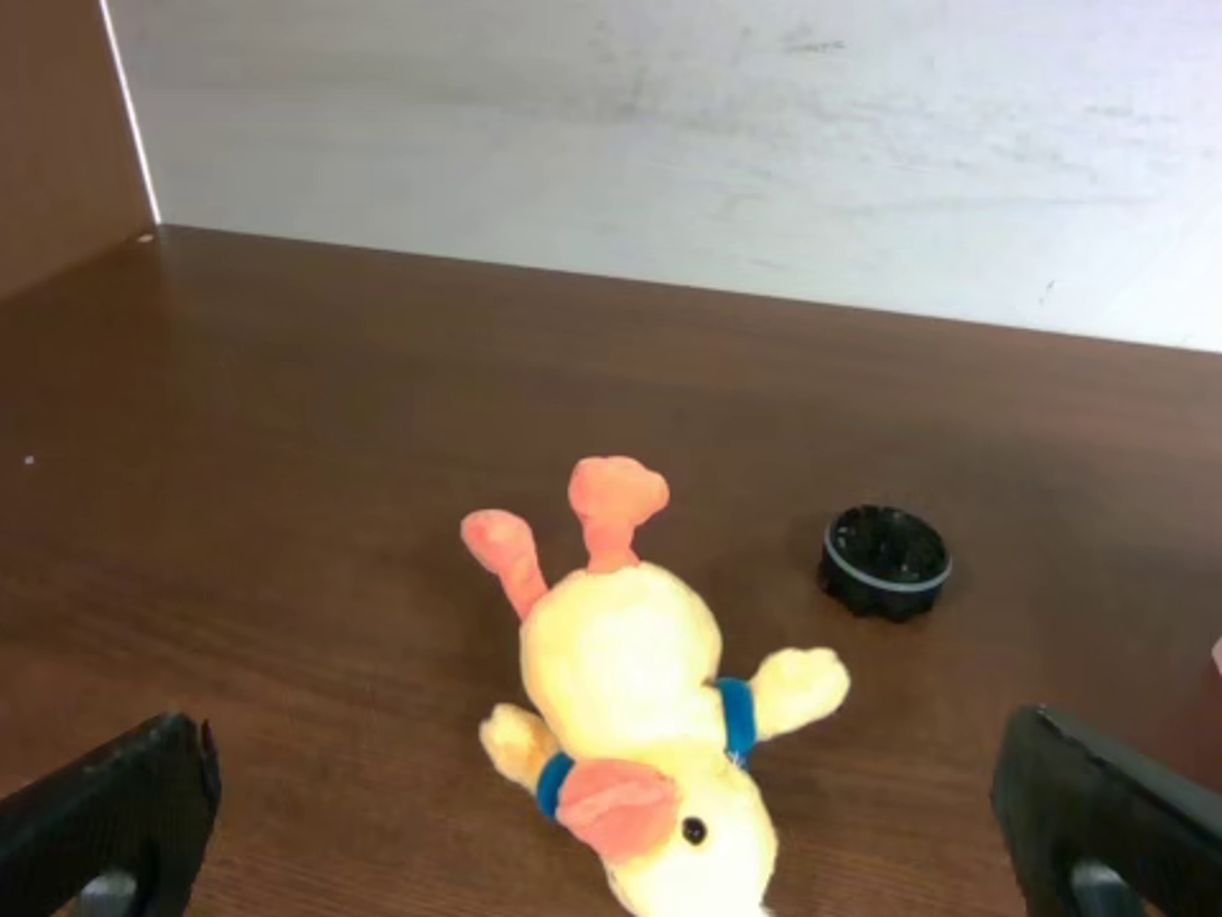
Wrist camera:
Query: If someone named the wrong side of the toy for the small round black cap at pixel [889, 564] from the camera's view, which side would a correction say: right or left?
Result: right
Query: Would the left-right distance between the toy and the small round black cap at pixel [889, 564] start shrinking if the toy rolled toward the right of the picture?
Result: yes
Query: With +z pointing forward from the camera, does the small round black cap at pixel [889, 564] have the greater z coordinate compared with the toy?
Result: yes
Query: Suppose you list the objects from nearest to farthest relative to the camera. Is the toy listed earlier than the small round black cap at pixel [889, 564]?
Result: yes
